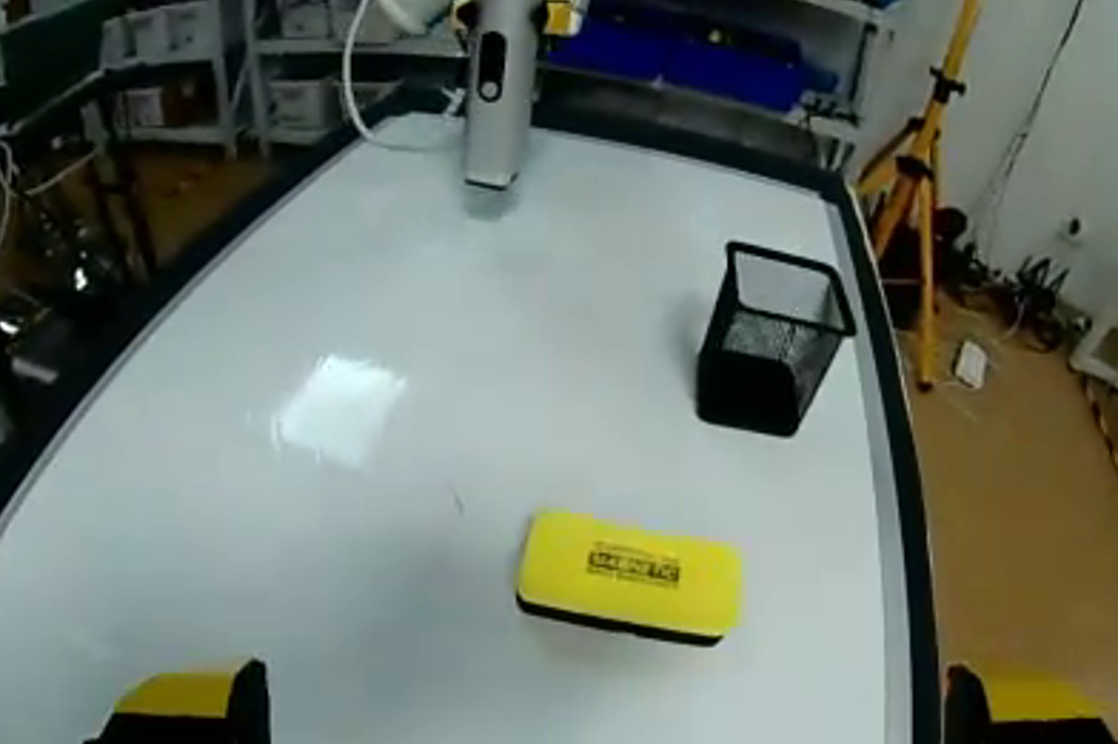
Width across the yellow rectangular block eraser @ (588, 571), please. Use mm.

52 millimetres

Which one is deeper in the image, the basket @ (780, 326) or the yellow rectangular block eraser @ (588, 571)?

the basket

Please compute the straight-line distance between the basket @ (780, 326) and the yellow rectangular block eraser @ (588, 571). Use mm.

171 millimetres

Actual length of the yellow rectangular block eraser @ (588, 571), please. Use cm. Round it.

11 centimetres

